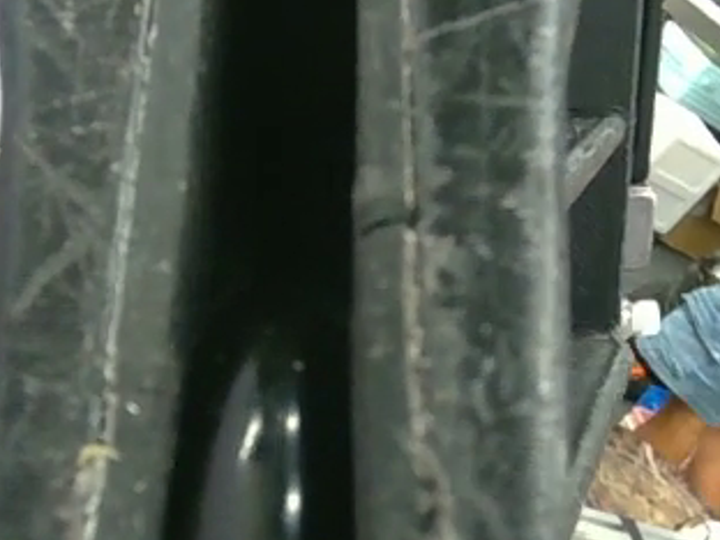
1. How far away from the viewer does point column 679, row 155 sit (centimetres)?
398.5 cm.
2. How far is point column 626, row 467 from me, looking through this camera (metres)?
1.324 m from the camera.
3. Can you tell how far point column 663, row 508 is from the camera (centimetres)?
Point column 663, row 508 sits about 125.6 cm away.
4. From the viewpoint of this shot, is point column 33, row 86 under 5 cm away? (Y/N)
N.
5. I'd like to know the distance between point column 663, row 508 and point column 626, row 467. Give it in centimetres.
Close to 8.4 cm.
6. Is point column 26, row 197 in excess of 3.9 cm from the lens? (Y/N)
Y.
